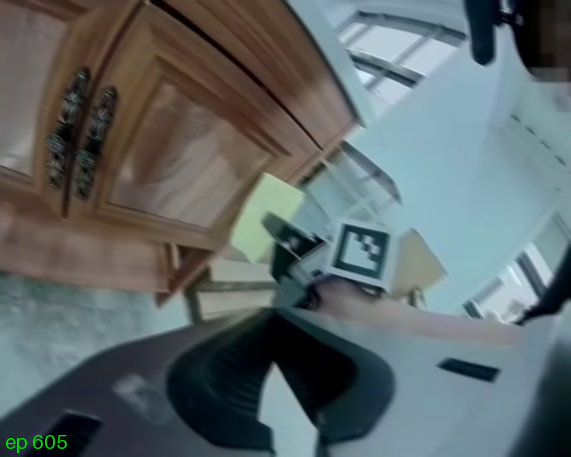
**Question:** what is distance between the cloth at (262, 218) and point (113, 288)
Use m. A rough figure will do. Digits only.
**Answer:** 0.44

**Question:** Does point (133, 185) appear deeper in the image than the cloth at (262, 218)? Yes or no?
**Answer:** no

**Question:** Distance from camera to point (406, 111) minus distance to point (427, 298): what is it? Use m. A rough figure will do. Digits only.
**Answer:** 0.50

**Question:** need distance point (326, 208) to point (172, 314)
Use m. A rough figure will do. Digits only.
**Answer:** 2.00

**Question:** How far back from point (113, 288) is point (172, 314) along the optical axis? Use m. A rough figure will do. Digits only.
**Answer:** 0.19

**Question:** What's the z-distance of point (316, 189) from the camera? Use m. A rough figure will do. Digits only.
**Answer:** 2.40

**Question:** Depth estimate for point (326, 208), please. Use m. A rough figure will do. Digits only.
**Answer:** 2.25

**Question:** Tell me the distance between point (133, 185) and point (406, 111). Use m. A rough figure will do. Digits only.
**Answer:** 3.05

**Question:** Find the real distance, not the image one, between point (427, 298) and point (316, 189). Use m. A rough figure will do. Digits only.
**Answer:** 1.77

